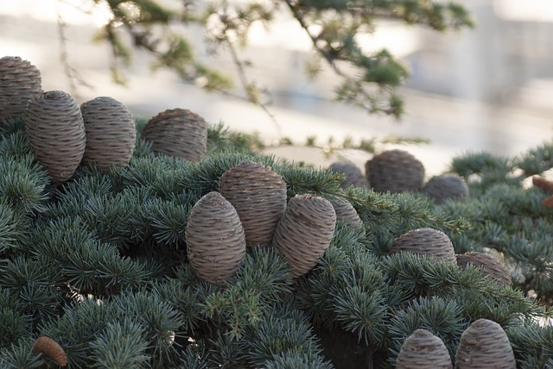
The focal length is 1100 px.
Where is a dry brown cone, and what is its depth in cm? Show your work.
Pixel: (214, 239)
Opposite edges: (212, 191), (219, 285)
Apparent size = sqrt((219 - 212)^2 + (285 - 191)^2) = 94 px
Actual size ≈ 7.8 cm
Distance = focal length * actual size / apparent size = 1100 * 7.8 / 94 = 91.3 cm
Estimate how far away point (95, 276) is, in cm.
92.7
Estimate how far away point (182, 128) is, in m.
1.127
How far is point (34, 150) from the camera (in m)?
1.010
